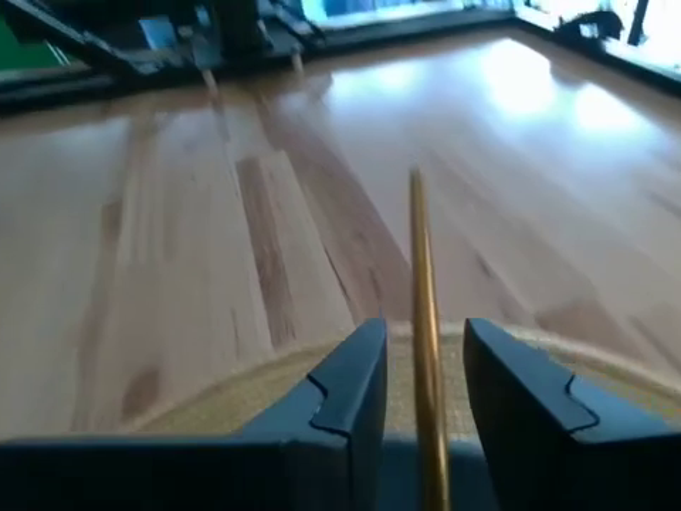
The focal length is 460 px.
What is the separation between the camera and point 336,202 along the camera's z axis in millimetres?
340

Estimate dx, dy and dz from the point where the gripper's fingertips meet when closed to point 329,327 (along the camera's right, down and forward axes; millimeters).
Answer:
(-27, 20, 142)

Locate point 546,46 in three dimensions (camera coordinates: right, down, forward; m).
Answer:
(0.258, -0.261, 0.549)

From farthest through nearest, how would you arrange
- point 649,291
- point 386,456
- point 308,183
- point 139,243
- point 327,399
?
point 308,183
point 139,243
point 649,291
point 386,456
point 327,399

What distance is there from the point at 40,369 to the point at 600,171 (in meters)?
0.382

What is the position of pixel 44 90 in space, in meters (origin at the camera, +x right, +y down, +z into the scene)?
(-0.334, -0.188, 0.556)

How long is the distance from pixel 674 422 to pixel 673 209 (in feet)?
0.551

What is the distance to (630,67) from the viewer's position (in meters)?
0.453

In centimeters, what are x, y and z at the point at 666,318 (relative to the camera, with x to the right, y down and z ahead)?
(16.8, 3.3, 22.1)

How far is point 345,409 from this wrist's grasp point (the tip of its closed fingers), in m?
0.048

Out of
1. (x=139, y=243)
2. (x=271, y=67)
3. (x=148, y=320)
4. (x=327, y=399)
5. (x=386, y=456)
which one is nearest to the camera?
(x=327, y=399)

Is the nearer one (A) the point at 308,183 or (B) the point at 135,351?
(B) the point at 135,351

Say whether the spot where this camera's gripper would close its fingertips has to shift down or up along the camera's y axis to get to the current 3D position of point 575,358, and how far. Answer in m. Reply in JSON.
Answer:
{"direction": "down", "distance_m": 0.030}

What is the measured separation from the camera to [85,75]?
1.898 feet

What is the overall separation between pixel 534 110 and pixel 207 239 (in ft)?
1.037

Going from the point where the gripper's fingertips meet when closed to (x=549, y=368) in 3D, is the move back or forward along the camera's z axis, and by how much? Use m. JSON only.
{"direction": "back", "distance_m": 0.033}

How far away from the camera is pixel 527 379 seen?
0.071 m

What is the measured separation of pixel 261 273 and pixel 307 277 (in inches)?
1.18

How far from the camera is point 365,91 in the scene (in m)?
0.497

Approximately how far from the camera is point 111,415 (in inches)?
8.93

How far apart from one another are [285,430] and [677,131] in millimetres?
437

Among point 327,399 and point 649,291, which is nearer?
point 327,399

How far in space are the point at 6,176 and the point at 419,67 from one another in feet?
1.410

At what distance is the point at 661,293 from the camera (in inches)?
9.20

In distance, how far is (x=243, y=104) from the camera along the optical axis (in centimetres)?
50.8

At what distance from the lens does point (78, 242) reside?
34.3 centimetres

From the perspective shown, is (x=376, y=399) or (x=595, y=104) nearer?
(x=376, y=399)
